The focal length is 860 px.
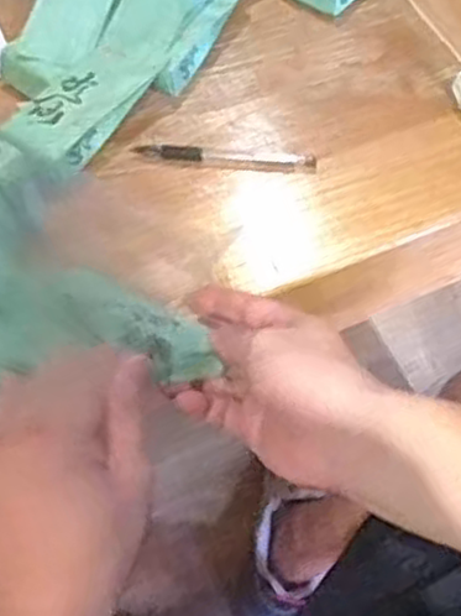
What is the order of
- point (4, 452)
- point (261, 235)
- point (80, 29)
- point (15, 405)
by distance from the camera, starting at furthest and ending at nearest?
point (80, 29), point (261, 235), point (15, 405), point (4, 452)

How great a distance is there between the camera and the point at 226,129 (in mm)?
673

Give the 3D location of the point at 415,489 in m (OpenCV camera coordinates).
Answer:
(0.092, 0.090, 0.415)

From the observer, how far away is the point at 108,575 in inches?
16.12

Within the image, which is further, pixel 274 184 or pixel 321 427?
pixel 274 184

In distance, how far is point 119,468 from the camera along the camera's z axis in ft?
1.383

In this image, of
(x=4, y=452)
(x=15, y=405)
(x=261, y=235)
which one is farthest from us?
(x=261, y=235)

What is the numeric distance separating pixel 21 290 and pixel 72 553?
0.196 m

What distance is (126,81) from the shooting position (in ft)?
2.216

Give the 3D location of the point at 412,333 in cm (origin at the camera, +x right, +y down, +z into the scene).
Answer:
(30.3, 4.2, 140.5)

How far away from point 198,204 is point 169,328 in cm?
14.8

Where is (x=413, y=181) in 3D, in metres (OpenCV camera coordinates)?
(0.138, -0.096, 0.638)

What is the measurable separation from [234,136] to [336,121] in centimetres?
8.1

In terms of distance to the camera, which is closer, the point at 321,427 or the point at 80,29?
the point at 321,427

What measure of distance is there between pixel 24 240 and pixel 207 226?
122 millimetres

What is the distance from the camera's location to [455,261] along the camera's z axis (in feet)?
2.200

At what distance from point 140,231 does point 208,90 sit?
6.20 inches

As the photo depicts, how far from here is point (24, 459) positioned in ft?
1.341

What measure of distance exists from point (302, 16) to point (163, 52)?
0.447 ft

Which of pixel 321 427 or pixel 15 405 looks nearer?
pixel 321 427

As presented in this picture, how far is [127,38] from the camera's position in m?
0.693

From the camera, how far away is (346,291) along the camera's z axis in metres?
0.618

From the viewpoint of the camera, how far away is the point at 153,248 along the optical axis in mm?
607
